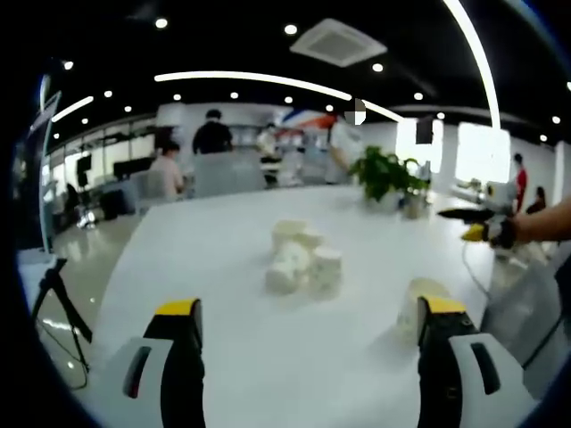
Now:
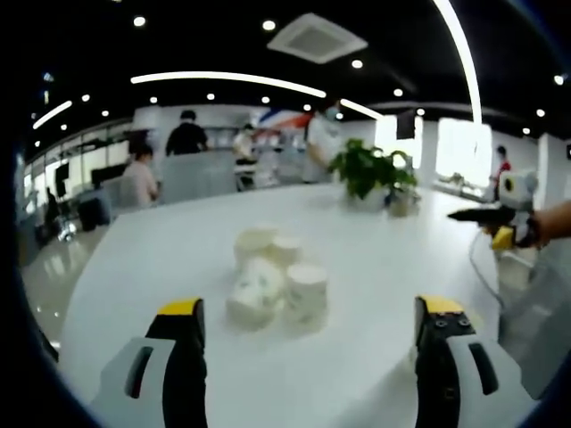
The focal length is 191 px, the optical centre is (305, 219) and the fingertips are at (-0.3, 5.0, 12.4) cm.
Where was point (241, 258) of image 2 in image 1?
[276, 242]
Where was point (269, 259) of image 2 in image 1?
[300, 243]
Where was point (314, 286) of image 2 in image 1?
[333, 261]
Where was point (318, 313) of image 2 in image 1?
[334, 282]
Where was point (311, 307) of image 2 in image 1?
[329, 277]
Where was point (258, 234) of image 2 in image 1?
[291, 223]
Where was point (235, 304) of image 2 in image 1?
[274, 273]
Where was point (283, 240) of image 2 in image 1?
[310, 230]
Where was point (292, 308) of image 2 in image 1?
[315, 278]
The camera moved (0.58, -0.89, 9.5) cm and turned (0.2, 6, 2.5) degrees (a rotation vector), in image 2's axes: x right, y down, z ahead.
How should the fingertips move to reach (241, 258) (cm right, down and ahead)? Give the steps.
In image 1: (276, 242)
Lens distortion: too large to triangulate
Estimated depth ≈ 28.7 cm
Right of the camera ≈ -10.2 cm
Down from the camera ≈ 6.2 cm
From the fingertips = (right, down, depth) - fingertips = (-10.2, 6.2, 28.7) - (-0.3, 5.0, 12.4) = (-9.9, 1.2, 16.3) cm
Between the fingers? no
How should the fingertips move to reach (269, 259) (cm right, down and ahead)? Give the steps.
In image 1: (300, 243)
Lens distortion: too large to triangulate
Estimated depth ≈ 27.5 cm
Right of the camera ≈ -5.3 cm
Down from the camera ≈ 6.0 cm
From the fingertips = (right, down, depth) - fingertips = (-5.3, 6.0, 27.5) - (-0.3, 5.0, 12.4) = (-5.0, 1.0, 15.1) cm
Between the fingers? no
